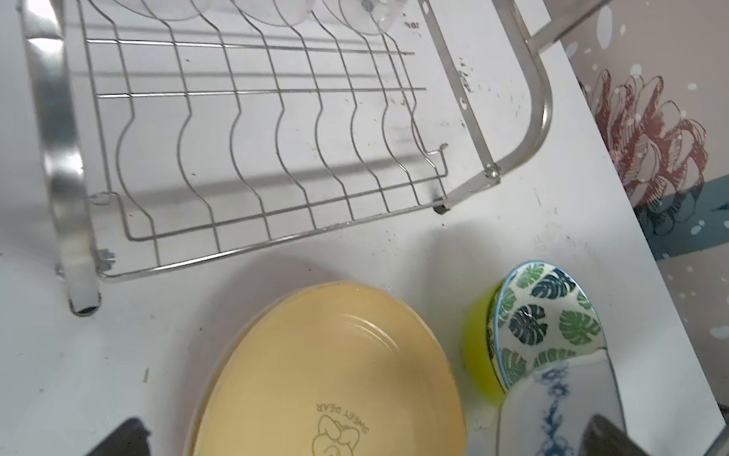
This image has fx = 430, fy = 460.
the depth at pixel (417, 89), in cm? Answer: 47.9 cm
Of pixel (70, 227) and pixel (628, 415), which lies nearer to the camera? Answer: pixel (70, 227)
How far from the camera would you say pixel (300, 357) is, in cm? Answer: 29.4 cm
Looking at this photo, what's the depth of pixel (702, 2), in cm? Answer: 60.1 cm
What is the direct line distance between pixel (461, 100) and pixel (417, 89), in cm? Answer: 10.8 cm
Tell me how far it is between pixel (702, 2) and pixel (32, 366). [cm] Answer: 84.1 cm
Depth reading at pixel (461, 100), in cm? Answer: 38.3 cm
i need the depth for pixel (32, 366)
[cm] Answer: 24.6 cm
